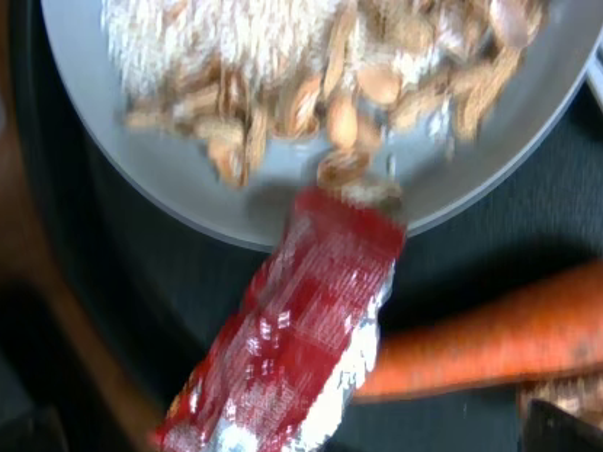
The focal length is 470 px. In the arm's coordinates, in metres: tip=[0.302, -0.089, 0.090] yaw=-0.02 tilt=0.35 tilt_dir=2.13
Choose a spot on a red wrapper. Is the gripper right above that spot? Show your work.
Red wrapper: at (313, 329)
Where the gripper would land: (326, 347)
Gap right in the image ≈ -0.004 m
Gap up in the image ≈ 0.006 m
Image right, in the arm's axes = (cos(yaw), sin(yaw)) = (cos(-0.02), sin(-0.02)) = (1.000, -0.020)
Image up, in the arm's axes = (-sin(yaw), cos(yaw)) = (0.020, 1.000)
Move = gap right × image right + gap up × image up = -0.004 × (1.000, -0.020) + 0.006 × (0.020, 1.000) = (-0.004, 0.006) m
Target = tip + move = (0.302, -0.089) + (-0.004, 0.006) = (0.298, -0.083) m
Length of the move = √((-0.004)² + 0.006²) = 0.007 m
Lined up (within 0.02 m)? 0.007 < 0.02, so yes
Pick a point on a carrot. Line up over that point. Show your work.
Carrot: at (590, 319)
Where the gripper would land: (326, 347)
Gap right in the image ≈ 0.081 m
Gap up in the image ≈ 0.009 m
Image right, in the arm's axes = (cos(yaw), sin(yaw)) = (cos(-0.02), sin(-0.02)) = (1.000, -0.020)
Image up, in the arm's axes = (-sin(yaw), cos(yaw)) = (0.020, 1.000)
Move = gap right × image right + gap up × image up = 0.081 × (1.000, -0.020) + 0.009 × (0.020, 1.000) = (0.081, 0.007) m
Target = tip + move = (0.302, -0.089) + (0.081, 0.007) = (0.383, -0.082) m
Length of the move = √(0.081² + 0.007²) = 0.081 m
Already lined up (within 0.02 m)? 0.081 ≥ 0.02, so no
